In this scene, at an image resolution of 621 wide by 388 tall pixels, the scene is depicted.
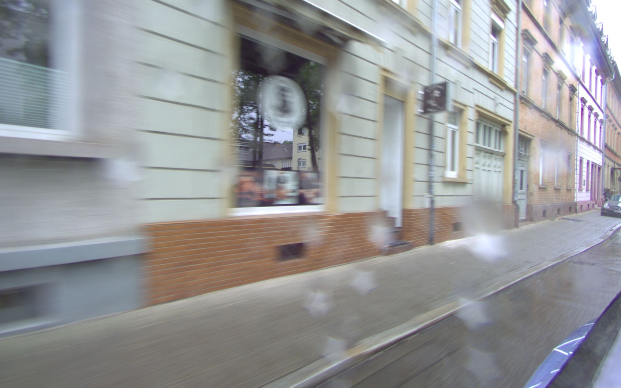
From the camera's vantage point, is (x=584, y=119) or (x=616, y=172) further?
(x=616, y=172)

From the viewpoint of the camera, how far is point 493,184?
10784mm

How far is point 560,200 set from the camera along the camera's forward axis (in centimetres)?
1643

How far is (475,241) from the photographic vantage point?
8371mm

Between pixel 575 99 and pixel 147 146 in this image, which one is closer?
pixel 147 146

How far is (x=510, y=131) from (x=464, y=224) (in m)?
4.91

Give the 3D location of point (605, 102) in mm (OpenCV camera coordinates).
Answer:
(24897, -7002, 26739)

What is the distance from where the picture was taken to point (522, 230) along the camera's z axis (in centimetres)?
1097

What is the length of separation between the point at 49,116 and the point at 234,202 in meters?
2.14

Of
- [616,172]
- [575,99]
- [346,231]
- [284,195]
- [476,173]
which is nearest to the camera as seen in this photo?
[284,195]

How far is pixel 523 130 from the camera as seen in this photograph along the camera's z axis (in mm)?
12150

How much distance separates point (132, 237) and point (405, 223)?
545 cm

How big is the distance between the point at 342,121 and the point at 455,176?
14.4 feet

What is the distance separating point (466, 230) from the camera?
8768mm

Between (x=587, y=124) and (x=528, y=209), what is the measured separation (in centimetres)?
1323

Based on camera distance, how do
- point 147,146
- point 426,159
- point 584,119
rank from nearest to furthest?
point 147,146
point 426,159
point 584,119

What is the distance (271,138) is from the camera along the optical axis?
34.5 feet

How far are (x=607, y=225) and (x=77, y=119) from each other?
18.5m

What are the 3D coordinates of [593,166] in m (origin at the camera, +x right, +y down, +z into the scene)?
(20.68, -1.67, 23.10)

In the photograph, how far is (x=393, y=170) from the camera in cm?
741

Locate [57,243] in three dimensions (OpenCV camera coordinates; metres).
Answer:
(-2.25, 0.46, 2.90)

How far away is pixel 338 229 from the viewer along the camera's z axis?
5.38 metres

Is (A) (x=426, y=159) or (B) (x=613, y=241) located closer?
(A) (x=426, y=159)
